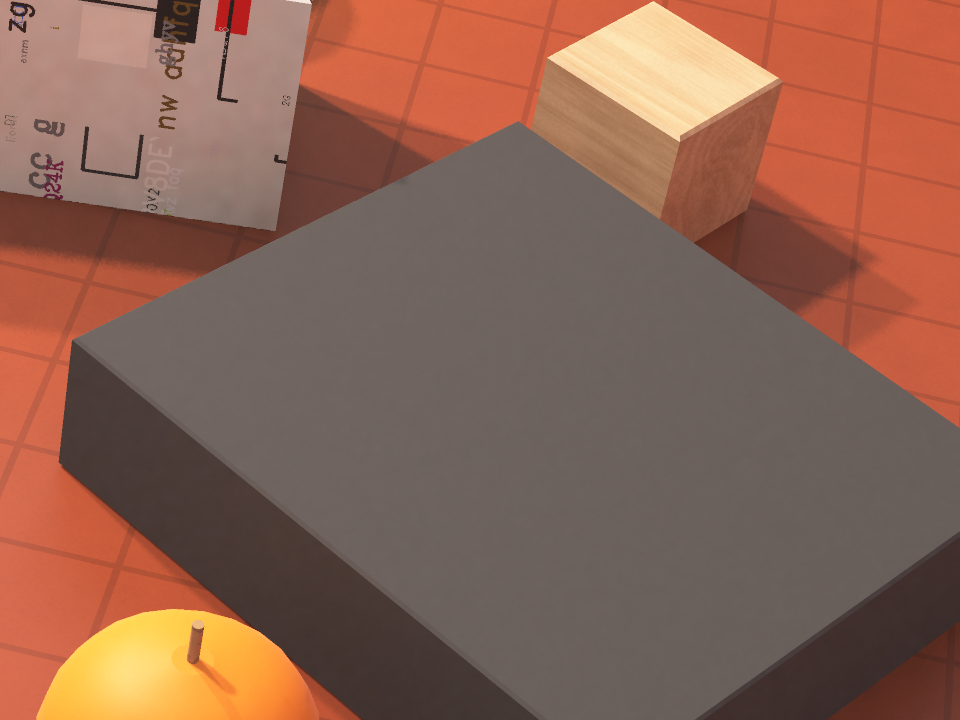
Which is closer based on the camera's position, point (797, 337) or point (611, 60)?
point (797, 337)

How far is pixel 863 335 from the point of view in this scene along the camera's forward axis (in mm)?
830

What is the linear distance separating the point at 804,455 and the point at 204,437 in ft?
0.466

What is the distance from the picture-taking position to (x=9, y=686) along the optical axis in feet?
2.235

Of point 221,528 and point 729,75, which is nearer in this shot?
point 221,528

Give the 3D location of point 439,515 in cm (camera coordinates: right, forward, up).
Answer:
(-0.9, 68.7, -3.5)

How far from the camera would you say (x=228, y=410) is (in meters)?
0.702

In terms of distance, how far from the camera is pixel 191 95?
792mm

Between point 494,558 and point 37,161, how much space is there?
0.653 ft

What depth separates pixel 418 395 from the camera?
2.354 ft

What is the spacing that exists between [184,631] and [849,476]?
0.580 feet

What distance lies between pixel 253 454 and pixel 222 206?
0.139 meters

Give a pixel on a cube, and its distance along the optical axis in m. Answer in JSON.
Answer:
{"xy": [661, 117], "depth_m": 0.810}

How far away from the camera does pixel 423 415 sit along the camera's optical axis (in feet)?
2.337

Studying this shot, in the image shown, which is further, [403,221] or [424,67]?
[424,67]

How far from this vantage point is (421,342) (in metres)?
0.732

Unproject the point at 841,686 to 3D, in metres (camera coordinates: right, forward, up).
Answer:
(0.083, 0.710, -0.075)

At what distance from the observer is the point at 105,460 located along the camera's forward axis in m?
0.723
